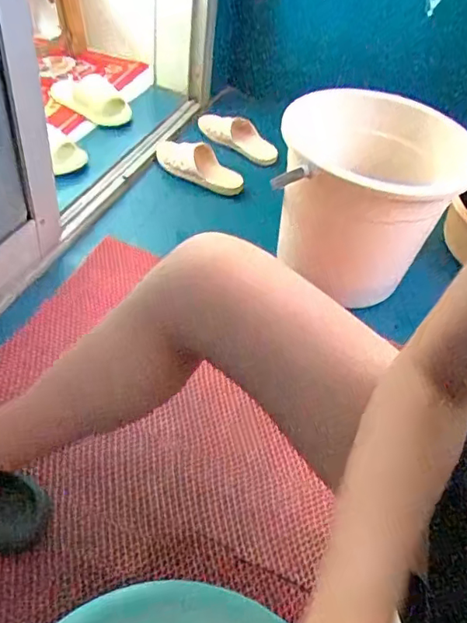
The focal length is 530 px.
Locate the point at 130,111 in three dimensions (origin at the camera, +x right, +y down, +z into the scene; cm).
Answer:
(-24.5, -47.3, 126.7)

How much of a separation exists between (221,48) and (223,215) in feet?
1.131

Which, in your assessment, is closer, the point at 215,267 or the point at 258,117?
the point at 215,267

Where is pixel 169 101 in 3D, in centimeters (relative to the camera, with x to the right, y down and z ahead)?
(-17.0, -55.1, 140.8)

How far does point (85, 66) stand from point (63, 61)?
0.095m

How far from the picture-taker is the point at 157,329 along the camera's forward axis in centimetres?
53.3

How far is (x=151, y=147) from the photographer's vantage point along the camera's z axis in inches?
46.56

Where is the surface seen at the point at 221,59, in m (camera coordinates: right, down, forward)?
(-0.027, -0.561, 1.200)

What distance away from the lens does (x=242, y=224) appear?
1226 millimetres

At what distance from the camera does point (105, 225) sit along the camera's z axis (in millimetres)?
1032

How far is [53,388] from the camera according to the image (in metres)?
0.538

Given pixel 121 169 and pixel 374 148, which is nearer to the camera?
pixel 374 148

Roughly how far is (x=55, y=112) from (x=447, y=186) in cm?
85.6

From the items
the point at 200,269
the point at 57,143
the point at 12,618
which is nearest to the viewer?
the point at 200,269

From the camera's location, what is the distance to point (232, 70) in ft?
3.897

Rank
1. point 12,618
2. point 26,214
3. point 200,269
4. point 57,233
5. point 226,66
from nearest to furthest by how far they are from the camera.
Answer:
point 200,269 < point 12,618 < point 26,214 < point 57,233 < point 226,66

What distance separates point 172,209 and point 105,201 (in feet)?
0.464

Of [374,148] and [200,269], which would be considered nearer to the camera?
[200,269]

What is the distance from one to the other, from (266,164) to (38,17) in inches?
24.75

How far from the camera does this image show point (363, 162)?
2.806 feet

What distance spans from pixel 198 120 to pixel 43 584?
1.037m

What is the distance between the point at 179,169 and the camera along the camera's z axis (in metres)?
1.148

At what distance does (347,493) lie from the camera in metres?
0.343
